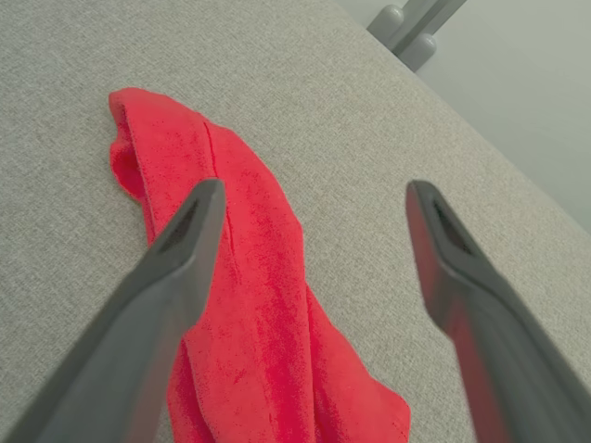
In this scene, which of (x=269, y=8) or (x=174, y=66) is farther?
(x=269, y=8)

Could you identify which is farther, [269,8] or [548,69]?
[548,69]

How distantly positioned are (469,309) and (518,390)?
1.5cm

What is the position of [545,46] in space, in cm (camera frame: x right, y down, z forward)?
(33.3, -23.2, 57.0)

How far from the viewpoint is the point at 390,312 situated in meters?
0.259

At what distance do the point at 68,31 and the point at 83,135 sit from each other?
0.078 m

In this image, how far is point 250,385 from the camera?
19.7cm

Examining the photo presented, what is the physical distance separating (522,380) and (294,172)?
0.219 m

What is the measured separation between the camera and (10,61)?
0.798 feet

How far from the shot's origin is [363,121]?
31.8 cm

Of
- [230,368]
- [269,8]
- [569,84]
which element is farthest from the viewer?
[569,84]

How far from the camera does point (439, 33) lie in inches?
25.07

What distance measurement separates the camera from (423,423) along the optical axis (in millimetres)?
242

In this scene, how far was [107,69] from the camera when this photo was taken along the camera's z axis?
0.854 feet

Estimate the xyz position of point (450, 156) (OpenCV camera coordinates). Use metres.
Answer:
(0.117, -0.050, 0.337)

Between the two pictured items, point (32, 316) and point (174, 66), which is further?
point (174, 66)

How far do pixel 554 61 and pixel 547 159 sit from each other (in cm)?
16.1

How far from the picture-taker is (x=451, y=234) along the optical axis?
0.089 m

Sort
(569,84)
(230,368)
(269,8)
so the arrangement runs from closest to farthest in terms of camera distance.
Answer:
(230,368) → (269,8) → (569,84)

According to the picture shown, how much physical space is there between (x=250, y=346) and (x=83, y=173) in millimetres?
122

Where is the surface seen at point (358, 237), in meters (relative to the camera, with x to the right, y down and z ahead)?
(0.038, 0.009, 0.270)

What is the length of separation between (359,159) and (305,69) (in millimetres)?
82

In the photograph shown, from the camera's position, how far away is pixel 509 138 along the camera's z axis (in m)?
0.689
